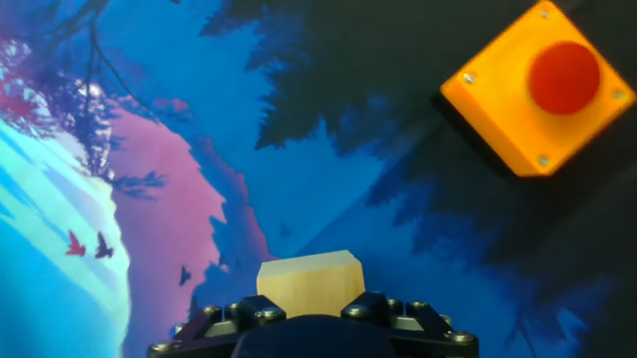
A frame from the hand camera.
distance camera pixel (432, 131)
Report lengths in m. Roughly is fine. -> ~0.32 m
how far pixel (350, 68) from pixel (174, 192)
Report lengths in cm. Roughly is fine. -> ~15 cm
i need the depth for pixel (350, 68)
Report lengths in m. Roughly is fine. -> ~0.32 m
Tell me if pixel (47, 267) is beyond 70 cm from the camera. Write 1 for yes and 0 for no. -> 0
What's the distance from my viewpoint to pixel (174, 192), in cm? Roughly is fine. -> ~32 cm
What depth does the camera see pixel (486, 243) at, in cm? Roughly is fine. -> ~32 cm
